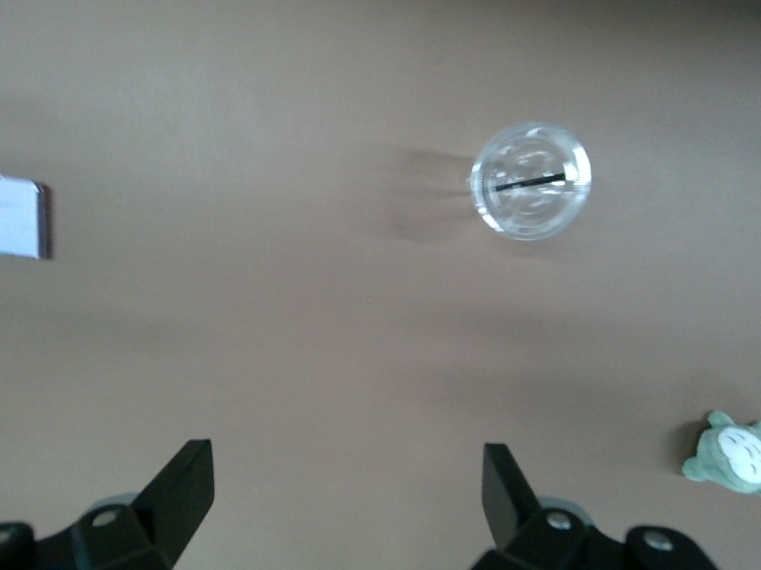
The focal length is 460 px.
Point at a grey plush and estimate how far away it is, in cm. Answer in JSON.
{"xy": [727, 451], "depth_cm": 53.4}
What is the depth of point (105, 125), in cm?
51.0
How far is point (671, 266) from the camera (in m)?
0.55
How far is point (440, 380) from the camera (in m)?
0.57
